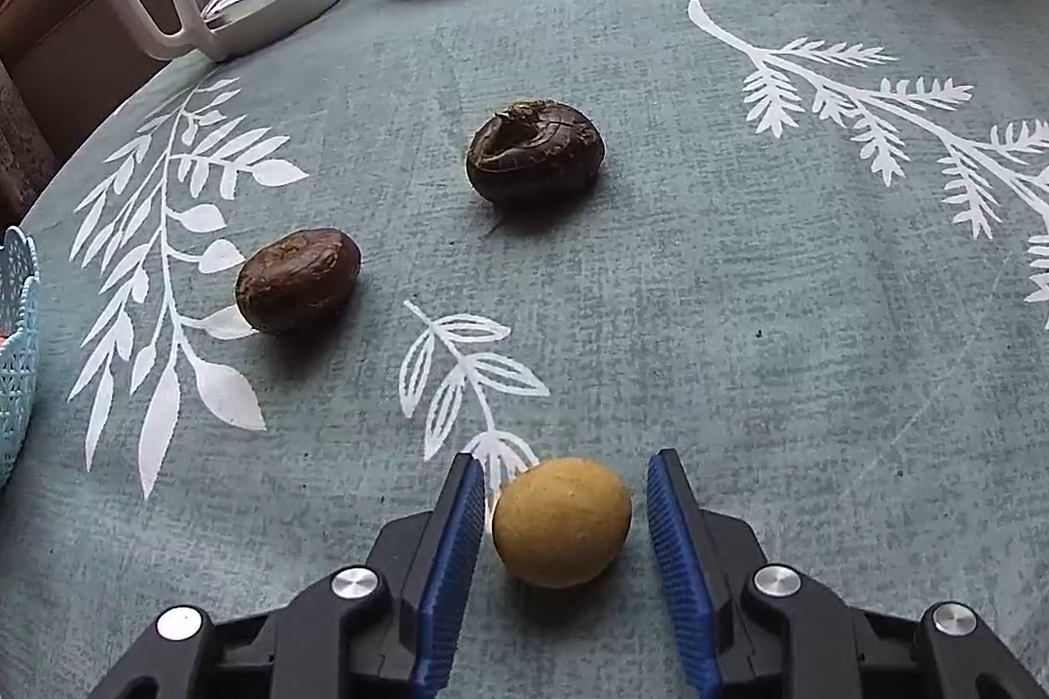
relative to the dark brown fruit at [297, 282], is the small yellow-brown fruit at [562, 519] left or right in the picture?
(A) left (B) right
B
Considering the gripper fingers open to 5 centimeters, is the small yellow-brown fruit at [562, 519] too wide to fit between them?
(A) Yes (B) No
B
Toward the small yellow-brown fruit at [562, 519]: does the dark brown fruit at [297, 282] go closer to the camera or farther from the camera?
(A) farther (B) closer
B
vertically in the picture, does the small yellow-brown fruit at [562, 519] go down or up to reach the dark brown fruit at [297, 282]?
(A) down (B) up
B
